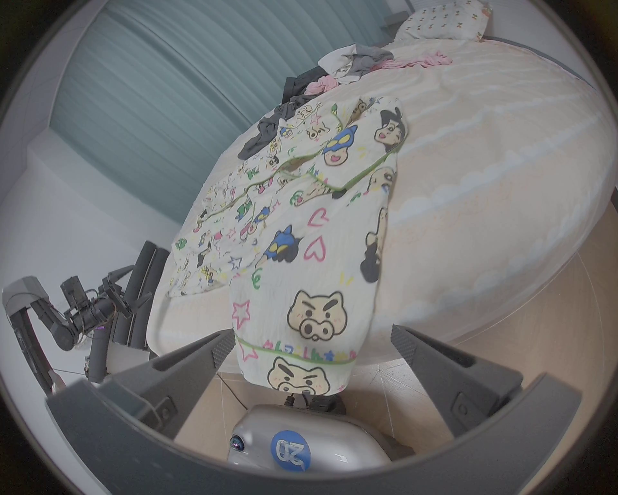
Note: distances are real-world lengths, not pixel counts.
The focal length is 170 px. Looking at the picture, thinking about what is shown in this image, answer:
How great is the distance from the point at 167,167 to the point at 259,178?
195.2cm

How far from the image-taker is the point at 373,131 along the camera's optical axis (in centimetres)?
14.8

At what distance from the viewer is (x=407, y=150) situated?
0.480 ft

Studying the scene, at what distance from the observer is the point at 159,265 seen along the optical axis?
1.571m

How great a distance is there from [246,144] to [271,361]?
598mm

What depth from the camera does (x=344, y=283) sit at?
120 millimetres

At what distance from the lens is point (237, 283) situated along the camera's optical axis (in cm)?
16.8

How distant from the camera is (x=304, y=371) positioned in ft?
0.363

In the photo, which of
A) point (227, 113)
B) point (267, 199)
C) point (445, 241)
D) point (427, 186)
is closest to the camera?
point (445, 241)

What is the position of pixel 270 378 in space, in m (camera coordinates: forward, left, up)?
(0.115, 0.031, -0.108)

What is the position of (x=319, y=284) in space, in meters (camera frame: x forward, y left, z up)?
(0.129, -0.009, -0.028)

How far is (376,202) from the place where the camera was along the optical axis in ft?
0.425

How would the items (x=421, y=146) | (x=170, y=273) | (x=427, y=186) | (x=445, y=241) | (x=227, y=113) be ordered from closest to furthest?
1. (x=445, y=241)
2. (x=427, y=186)
3. (x=421, y=146)
4. (x=170, y=273)
5. (x=227, y=113)

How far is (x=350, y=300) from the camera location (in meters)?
0.114

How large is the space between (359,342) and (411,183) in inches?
5.37

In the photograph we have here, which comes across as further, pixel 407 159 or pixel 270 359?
pixel 407 159

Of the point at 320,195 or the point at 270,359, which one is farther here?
the point at 320,195

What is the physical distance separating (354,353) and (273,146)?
0.465m

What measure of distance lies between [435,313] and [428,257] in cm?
3.7

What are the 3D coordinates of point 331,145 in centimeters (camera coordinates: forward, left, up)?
(17.2, -2.6, 11.8)

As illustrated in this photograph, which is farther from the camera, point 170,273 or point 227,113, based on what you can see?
point 227,113

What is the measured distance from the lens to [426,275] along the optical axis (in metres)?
0.094

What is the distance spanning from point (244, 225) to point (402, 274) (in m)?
0.238
